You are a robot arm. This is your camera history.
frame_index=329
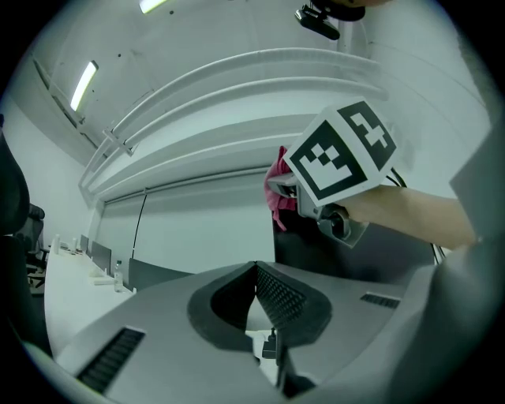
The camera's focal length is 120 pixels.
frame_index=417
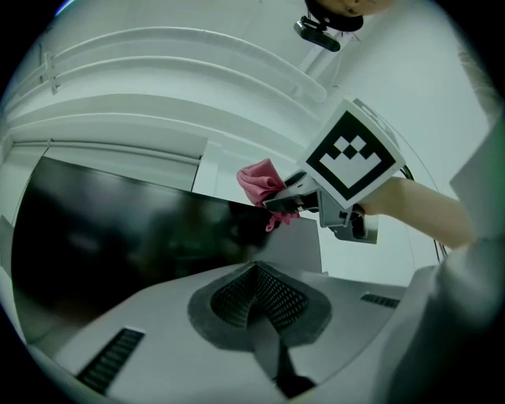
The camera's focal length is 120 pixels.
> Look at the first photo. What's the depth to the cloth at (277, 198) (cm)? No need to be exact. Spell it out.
Twenty-four centimetres
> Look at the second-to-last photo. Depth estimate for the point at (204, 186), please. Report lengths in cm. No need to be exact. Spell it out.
One hundred four centimetres
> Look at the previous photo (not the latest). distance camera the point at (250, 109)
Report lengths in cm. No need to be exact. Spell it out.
Eighty-eight centimetres
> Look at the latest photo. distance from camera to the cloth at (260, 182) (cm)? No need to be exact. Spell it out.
Eighteen centimetres
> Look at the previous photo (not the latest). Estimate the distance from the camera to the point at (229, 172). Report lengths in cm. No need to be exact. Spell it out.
One hundred one centimetres
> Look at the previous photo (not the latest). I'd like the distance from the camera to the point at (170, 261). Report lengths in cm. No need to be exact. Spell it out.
Eighty-three centimetres
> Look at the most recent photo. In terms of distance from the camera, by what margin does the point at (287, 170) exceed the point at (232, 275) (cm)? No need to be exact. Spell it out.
Eighty-six centimetres
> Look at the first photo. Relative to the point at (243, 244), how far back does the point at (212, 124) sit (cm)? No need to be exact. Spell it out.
Twelve centimetres
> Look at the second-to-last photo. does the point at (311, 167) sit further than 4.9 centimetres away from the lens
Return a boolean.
True
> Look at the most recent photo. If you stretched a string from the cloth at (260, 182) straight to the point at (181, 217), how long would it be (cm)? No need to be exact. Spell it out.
Twelve centimetres
